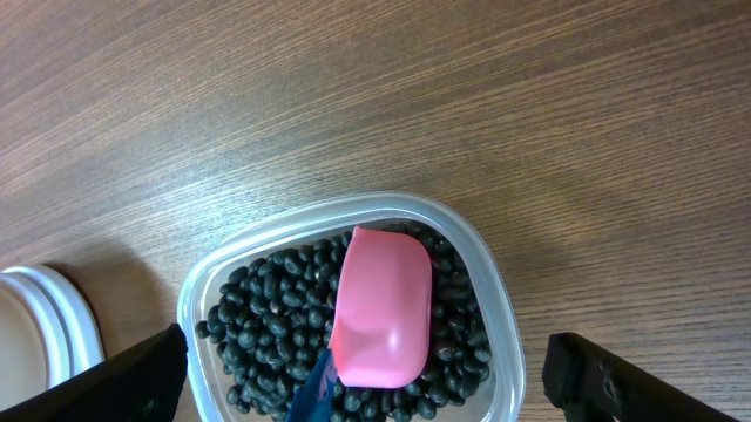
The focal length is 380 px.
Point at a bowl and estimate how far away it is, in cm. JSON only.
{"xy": [373, 210], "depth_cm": 15.9}
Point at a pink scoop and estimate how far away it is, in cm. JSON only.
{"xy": [379, 341], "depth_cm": 15.6}
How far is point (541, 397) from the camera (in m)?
0.21
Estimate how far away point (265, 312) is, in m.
0.20
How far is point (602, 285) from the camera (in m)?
0.19
